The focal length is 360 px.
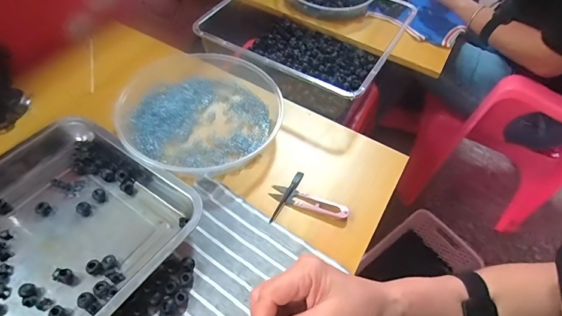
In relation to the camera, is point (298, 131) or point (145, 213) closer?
point (145, 213)

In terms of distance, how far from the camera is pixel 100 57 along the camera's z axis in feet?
1.92

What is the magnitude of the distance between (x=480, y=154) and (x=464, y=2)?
2.048ft

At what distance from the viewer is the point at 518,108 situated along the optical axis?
71.4 centimetres

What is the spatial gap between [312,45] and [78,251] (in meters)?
0.54

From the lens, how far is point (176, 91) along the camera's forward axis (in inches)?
21.87

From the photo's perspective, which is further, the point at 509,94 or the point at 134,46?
the point at 509,94

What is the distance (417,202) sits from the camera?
1.25 m

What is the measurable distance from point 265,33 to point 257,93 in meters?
0.26

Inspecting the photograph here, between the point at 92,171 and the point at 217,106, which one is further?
the point at 217,106

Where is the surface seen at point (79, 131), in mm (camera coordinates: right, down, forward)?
(-272, -36, 481)

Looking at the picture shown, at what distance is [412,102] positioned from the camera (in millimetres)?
1144

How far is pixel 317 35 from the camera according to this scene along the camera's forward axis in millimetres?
752

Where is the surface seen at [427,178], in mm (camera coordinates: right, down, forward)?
(493, 68, 1202)

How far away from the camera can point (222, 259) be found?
0.41m

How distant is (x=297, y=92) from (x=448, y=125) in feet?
1.63

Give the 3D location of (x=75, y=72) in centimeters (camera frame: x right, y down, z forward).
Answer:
(-32.9, -13.6, 56.8)

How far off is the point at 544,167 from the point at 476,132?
0.683ft

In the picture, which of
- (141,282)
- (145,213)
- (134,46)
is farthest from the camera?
(134,46)

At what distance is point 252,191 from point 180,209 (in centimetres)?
9.4

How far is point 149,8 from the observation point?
754mm

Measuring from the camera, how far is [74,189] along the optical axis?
45.1 cm

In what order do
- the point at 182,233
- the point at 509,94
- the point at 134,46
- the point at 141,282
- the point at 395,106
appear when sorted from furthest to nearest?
the point at 395,106
the point at 509,94
the point at 134,46
the point at 182,233
the point at 141,282
